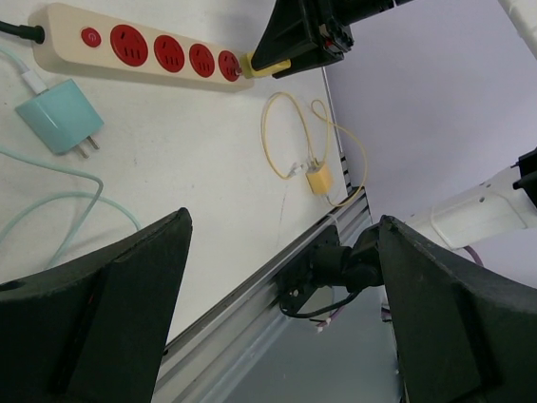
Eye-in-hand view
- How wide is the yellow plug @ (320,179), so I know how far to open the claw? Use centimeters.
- 4 cm
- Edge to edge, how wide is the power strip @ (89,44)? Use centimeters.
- 5 cm
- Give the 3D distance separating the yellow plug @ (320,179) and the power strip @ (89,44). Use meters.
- 0.41 m
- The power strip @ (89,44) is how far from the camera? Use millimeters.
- 296 mm
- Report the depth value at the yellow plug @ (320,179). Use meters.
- 0.63 m
